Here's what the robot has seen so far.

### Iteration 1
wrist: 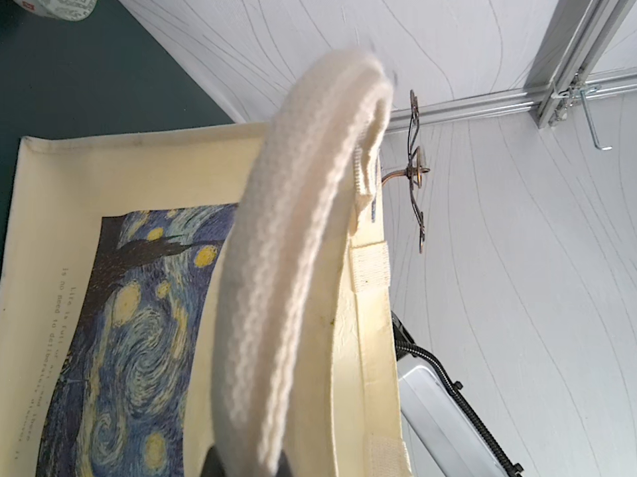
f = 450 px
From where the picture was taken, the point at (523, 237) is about 89.8 cm away.
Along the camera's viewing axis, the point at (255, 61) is 73.2 cm out.
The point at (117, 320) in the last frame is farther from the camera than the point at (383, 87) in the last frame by 16.4 cm.
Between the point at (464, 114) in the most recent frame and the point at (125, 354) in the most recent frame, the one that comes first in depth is the point at (125, 354) in the most recent frame.

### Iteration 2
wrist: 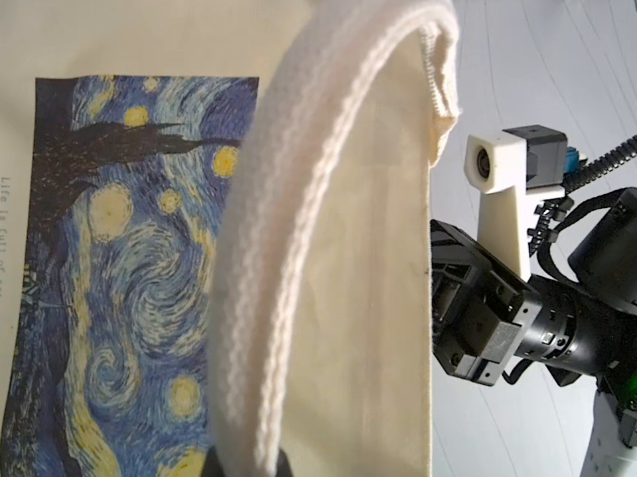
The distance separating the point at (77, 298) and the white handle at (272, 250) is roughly 17.7 cm.
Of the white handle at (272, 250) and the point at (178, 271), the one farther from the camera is the point at (178, 271).
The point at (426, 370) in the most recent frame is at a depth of 16.5 cm.
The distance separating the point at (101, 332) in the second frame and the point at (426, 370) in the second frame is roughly 15.0 cm.
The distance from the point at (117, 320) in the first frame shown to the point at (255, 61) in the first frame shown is 57.2 cm.
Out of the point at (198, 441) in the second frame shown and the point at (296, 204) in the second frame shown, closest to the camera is the point at (296, 204) in the second frame shown.
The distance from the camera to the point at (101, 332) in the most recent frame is 20.8 cm.
